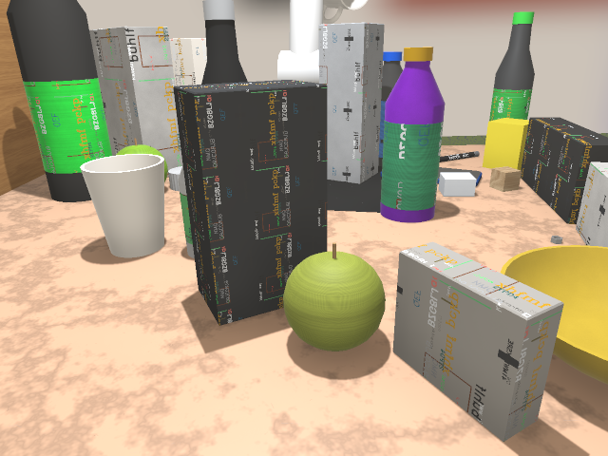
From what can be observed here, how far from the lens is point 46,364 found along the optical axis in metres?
0.293

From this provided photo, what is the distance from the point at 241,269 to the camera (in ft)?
1.053

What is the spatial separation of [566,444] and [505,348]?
6.5 centimetres

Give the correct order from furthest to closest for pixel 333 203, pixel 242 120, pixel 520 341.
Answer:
1. pixel 333 203
2. pixel 242 120
3. pixel 520 341

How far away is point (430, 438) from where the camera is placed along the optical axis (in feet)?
0.760

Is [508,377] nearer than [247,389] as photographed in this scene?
Yes

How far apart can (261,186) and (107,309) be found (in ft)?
0.534

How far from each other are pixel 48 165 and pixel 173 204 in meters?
0.173

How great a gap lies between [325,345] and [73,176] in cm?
46.8

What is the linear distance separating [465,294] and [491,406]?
58 mm

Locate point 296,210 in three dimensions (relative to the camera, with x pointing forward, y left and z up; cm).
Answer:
(32.5, 0.5, 1.3)

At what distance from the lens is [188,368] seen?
0.286m

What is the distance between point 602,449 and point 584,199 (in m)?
0.310

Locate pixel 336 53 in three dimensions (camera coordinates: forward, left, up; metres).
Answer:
(0.605, -0.044, 0.235)

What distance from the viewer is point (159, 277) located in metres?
0.400

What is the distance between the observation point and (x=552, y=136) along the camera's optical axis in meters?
0.549

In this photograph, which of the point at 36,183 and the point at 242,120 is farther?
the point at 36,183

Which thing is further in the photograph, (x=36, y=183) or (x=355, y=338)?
(x=36, y=183)

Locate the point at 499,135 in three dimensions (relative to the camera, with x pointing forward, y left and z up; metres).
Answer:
(0.695, -0.303, 0.144)

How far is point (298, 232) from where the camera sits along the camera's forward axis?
0.332 m

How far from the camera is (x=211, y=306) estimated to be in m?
0.341

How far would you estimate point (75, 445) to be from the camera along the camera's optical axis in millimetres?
232

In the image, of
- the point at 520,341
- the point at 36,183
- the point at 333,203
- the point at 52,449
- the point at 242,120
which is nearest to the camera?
the point at 520,341
